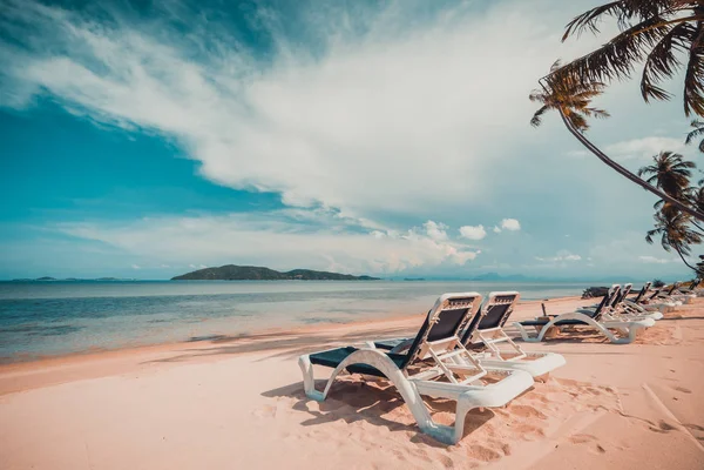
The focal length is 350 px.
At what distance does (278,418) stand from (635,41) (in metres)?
8.46

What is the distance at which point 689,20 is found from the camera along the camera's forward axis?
17.7ft

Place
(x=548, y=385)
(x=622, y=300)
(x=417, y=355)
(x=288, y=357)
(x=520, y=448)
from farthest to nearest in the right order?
(x=622, y=300) → (x=288, y=357) → (x=548, y=385) → (x=417, y=355) → (x=520, y=448)

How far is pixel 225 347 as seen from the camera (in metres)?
10.1

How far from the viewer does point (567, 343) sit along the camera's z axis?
732 cm

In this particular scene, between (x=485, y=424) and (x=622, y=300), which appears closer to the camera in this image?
(x=485, y=424)

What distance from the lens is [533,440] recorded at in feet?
9.26

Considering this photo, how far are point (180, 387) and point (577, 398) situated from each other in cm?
502

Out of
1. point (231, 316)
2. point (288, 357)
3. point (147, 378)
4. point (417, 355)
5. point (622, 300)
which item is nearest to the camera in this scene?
point (417, 355)

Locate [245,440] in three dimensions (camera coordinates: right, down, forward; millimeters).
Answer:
(-934, 1801, 3062)

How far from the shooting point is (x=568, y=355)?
6137 mm

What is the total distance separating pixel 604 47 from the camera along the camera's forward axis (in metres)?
6.72

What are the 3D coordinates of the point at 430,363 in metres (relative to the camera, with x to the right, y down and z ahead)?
(0.95, 1.56, 4.22)

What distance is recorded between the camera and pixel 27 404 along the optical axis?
444 cm

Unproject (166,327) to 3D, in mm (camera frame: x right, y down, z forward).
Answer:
(-8639, 4279, 16172)

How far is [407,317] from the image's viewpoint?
64.3 feet

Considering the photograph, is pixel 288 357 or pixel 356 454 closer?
pixel 356 454

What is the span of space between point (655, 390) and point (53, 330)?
20.4 meters

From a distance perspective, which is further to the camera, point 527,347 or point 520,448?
point 527,347

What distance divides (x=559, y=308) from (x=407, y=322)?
11152 millimetres

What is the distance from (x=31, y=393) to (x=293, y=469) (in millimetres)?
4995

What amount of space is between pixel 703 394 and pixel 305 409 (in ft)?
14.4

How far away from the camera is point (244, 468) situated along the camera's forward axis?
8.52 ft
